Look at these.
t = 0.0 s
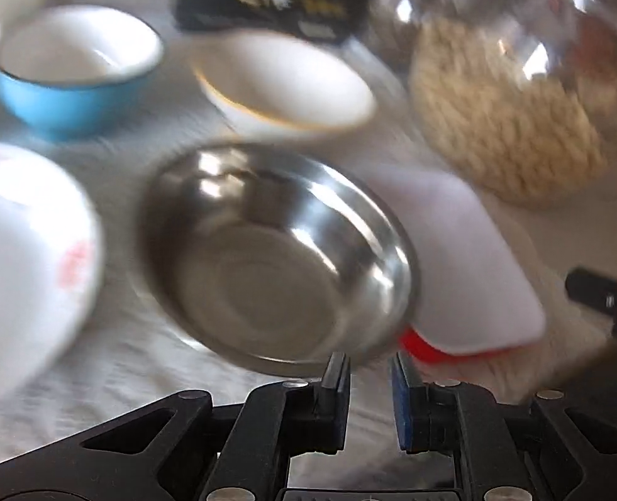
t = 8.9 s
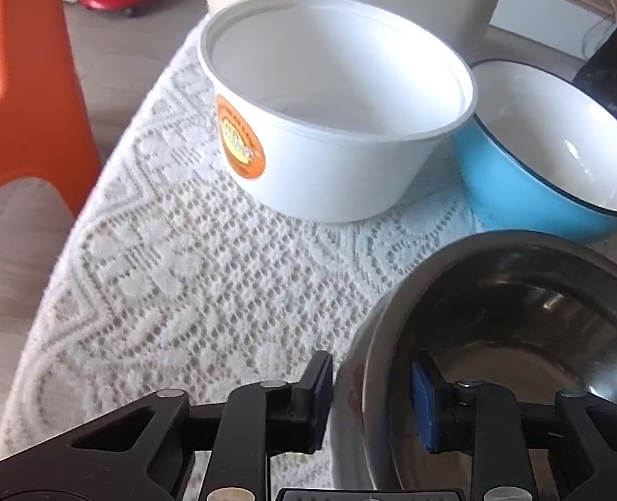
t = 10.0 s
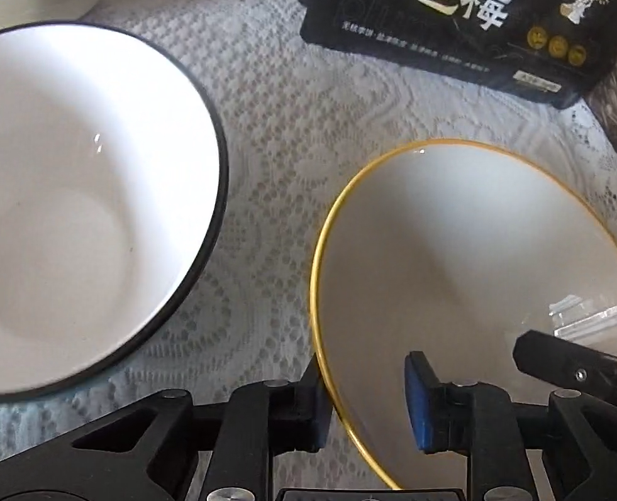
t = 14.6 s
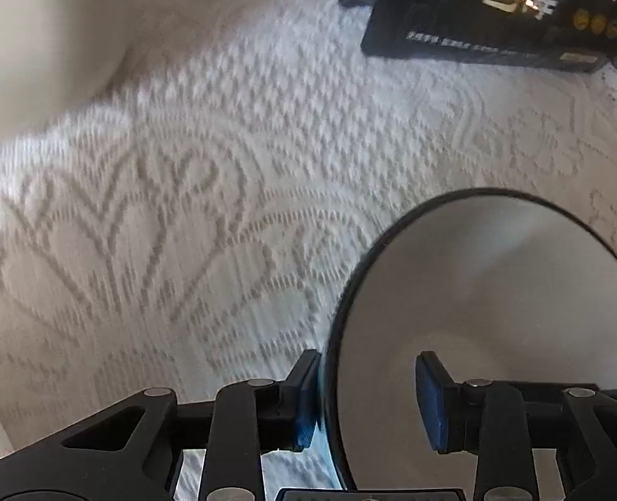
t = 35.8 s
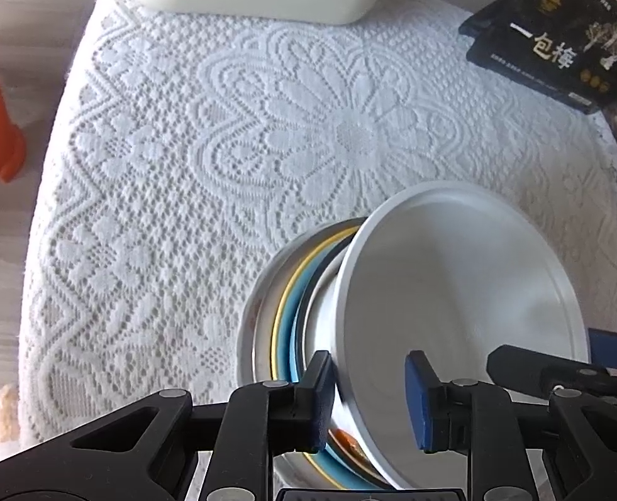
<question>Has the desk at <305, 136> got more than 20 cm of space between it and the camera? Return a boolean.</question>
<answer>true</answer>
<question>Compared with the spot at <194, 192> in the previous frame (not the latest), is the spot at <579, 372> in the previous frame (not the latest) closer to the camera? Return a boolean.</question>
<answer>true</answer>
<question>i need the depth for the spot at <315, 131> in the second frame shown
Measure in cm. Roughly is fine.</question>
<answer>about 18 cm</answer>
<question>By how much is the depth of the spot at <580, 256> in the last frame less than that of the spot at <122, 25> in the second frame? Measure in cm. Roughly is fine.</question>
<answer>66 cm</answer>
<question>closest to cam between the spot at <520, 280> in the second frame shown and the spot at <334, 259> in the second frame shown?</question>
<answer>the spot at <520, 280> in the second frame shown</answer>
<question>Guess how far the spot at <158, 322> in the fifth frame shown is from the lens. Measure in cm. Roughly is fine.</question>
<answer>about 26 cm</answer>
